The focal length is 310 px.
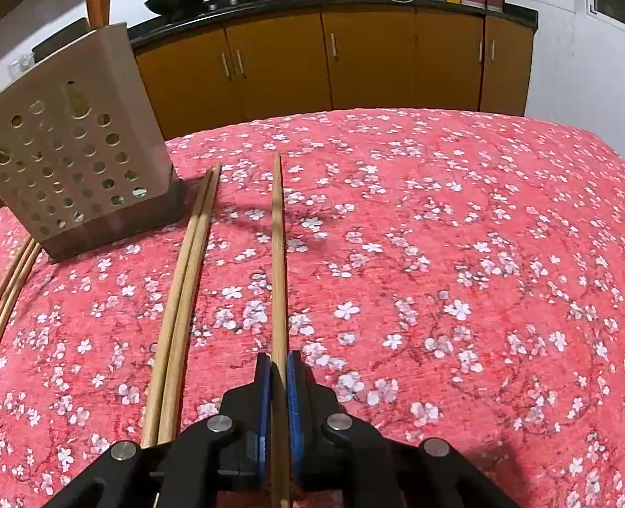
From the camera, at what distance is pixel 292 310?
5.80 inches

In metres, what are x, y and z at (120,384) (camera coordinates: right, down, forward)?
(-0.093, 0.062, 0.122)

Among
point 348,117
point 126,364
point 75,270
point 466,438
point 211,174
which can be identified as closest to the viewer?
point 466,438

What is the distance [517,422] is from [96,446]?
19.0 cm

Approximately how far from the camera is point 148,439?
100 mm

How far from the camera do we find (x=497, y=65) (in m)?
1.165

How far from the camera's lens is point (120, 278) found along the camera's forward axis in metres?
0.172

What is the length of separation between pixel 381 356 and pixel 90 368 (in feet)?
0.487

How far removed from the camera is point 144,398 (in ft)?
0.384

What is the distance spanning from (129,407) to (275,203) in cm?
14.9

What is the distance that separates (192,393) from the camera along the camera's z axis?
0.391 ft

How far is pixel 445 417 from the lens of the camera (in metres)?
0.105

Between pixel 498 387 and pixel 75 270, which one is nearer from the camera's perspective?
pixel 498 387

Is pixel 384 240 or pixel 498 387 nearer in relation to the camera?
pixel 498 387

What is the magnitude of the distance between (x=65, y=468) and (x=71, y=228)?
166mm

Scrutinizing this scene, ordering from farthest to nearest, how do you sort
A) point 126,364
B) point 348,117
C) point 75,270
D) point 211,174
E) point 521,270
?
1. point 348,117
2. point 211,174
3. point 75,270
4. point 521,270
5. point 126,364

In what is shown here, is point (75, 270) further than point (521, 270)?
Yes

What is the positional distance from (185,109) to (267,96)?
0.351m

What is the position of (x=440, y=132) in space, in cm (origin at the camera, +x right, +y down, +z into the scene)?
(12.8, -12.1, 27.7)

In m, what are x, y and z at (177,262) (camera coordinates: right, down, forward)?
(-0.080, 0.004, 0.174)

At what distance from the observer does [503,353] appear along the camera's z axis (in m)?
0.120

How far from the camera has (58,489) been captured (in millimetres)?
78

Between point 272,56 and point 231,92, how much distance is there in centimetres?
23.0
